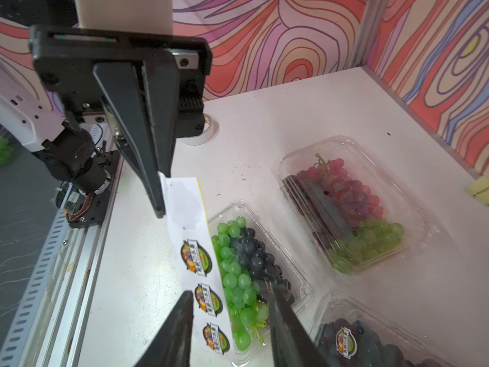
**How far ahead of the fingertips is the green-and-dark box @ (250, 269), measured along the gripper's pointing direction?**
152 mm ahead.

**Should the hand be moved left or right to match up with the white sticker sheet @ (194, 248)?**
I'd say left.

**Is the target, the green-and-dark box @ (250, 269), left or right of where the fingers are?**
That's right.

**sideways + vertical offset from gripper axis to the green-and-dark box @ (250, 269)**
Move the gripper 25 mm to the right and 150 mm down.

